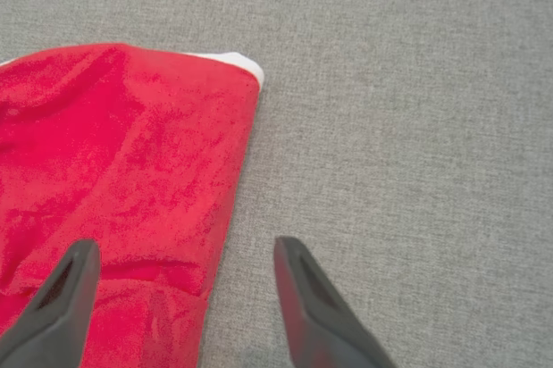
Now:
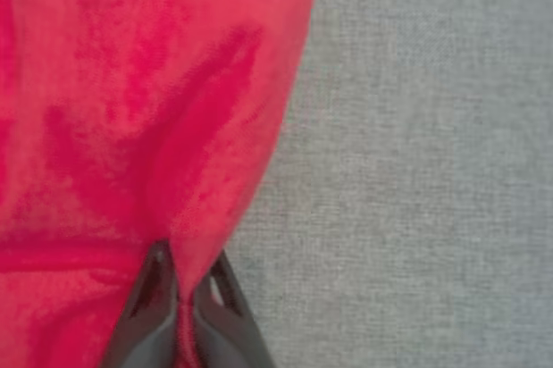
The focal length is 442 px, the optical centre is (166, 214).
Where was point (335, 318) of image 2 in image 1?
out of view
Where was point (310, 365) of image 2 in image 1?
out of view
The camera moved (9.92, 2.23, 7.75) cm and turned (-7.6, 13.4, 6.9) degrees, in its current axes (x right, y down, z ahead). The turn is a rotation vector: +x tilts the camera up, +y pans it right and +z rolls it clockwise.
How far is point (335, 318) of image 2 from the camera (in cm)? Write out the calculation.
In image 1: out of view, so can't triangulate
Estimated depth ≈ 13.0 cm
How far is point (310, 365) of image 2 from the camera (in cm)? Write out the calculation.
In image 1: out of view, so can't triangulate
Estimated depth ≈ 12.9 cm
